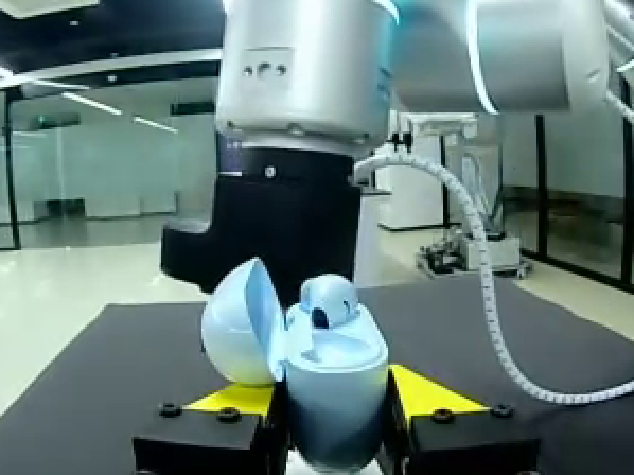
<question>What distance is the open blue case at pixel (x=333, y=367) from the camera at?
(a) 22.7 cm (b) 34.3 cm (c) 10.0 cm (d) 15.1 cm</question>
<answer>(c) 10.0 cm</answer>
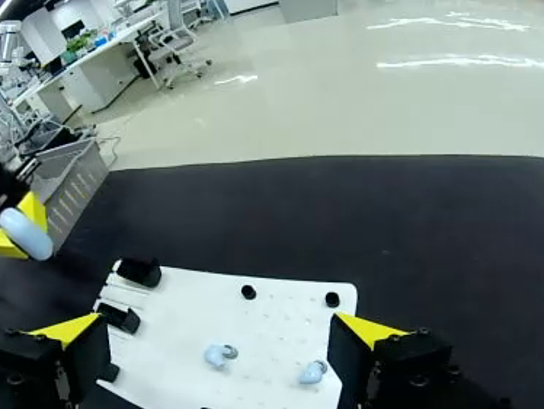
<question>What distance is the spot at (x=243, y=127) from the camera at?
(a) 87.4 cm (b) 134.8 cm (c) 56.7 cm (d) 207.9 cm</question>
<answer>(d) 207.9 cm</answer>
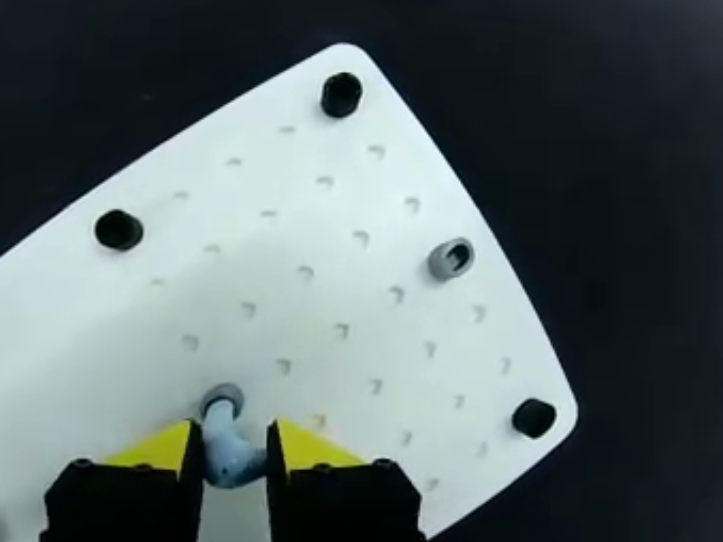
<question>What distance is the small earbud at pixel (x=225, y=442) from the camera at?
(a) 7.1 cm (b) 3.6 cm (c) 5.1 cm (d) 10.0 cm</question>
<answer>(d) 10.0 cm</answer>
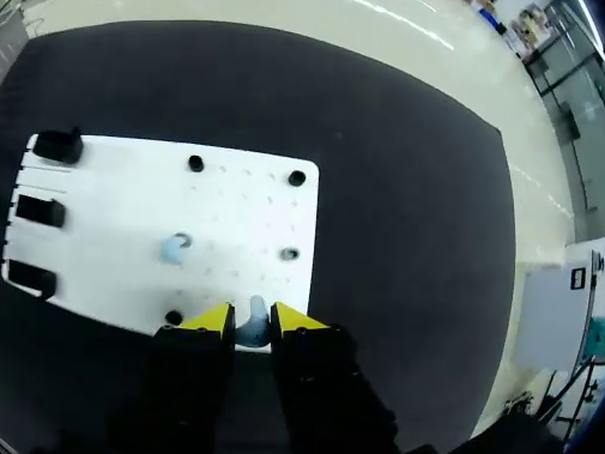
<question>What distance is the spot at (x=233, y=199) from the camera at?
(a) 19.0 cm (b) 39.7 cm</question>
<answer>(a) 19.0 cm</answer>
